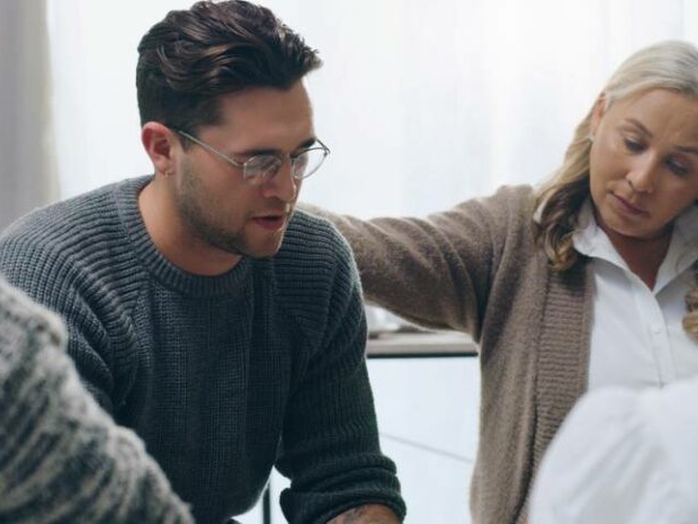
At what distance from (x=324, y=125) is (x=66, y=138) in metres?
0.47

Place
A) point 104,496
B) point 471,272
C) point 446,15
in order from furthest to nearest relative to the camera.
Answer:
point 446,15, point 471,272, point 104,496

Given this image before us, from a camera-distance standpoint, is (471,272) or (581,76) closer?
(471,272)

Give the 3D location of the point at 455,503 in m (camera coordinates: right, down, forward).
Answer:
(0.21, 0.47, 2.53)

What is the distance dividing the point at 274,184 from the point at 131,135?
32.7 inches

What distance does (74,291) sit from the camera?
1.59 meters

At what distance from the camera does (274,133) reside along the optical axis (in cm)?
165

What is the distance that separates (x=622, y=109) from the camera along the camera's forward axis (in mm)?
1875

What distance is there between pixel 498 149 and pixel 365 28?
34cm

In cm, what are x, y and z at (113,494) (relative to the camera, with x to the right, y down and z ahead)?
(-18, 18, 101)

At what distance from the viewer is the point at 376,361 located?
2.49 m

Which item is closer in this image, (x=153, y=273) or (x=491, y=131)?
(x=153, y=273)

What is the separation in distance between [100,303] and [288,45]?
15.9 inches

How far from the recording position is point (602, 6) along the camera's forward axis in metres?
2.46

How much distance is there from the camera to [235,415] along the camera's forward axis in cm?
168

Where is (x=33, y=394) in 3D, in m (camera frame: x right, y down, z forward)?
(-0.23, 0.10, 0.95)

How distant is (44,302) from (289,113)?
0.39 metres

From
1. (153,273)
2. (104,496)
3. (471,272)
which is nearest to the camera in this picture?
(104,496)

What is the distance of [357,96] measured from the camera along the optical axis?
244cm

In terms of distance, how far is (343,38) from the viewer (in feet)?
7.98

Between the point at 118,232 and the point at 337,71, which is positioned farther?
the point at 337,71

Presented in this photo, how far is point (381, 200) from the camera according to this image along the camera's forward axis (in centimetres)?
247

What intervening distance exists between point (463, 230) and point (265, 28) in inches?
18.8
